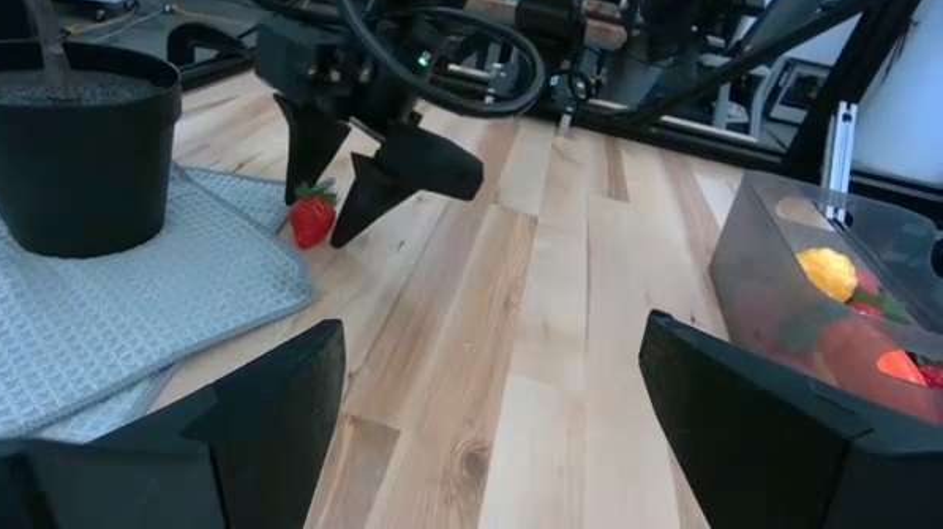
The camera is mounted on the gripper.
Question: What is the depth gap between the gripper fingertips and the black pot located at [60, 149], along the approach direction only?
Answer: 16.4 cm

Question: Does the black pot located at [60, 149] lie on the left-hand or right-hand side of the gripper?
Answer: left

